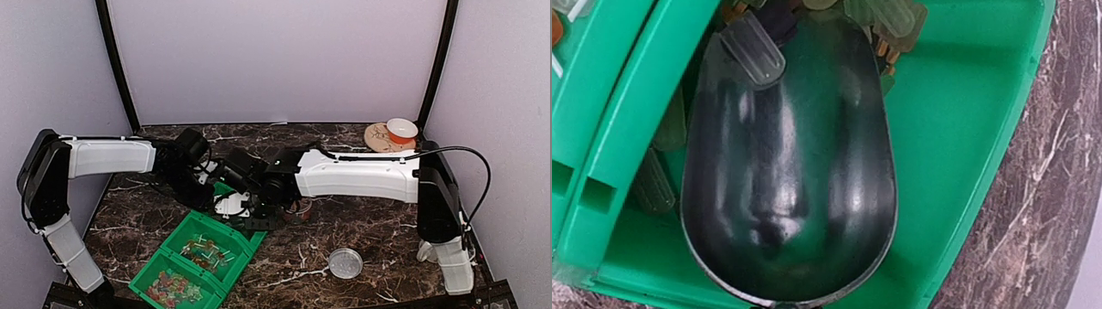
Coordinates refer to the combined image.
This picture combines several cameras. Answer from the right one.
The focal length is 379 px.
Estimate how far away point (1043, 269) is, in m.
0.33
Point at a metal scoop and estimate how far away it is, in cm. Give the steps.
Pixel: (788, 185)
Endpoints: (682, 216), (895, 180)
Size in pixels = √((895 − 682)² + (216 − 180)²) = 216 px
Real size ≈ 5.7 cm
Depth = focal length × real size ÷ size in pixels = 379 × 5.7 ÷ 216 = 10.0 cm
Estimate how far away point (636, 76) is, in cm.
6.9
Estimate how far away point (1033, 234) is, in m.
0.30
